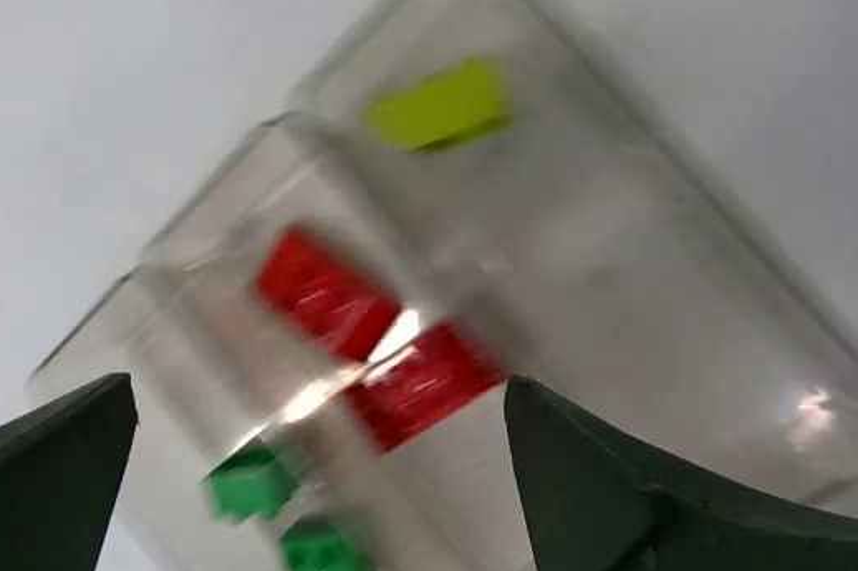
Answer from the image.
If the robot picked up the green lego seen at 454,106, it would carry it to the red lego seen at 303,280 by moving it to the left in the frame.
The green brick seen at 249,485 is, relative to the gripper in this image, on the left.
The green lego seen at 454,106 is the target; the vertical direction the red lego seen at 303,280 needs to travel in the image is up.
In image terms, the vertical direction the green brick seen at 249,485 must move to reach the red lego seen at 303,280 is up.
